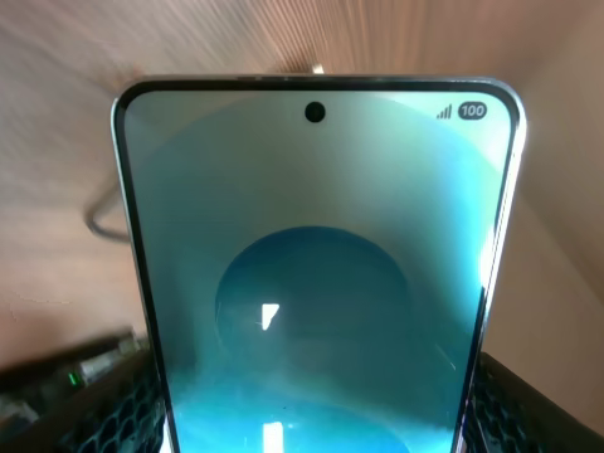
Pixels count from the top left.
is pixel <503, 54> nearer to camera compared to pixel <40, 127> -> No.
Give me the depth of pixel <157, 256>. (Unit: millimetres) Digits only. -> 81
Depth to pixel <496, 228>, please. (Unit: millimetres) Digits only. -> 75
Report the depth value at pixel <44, 310>. (Unit: millimetres) Digits only. -> 341
Let me check the distance from pixel <503, 54> to pixel <157, 256>. (Unit: millimetres) Digits only. -> 474
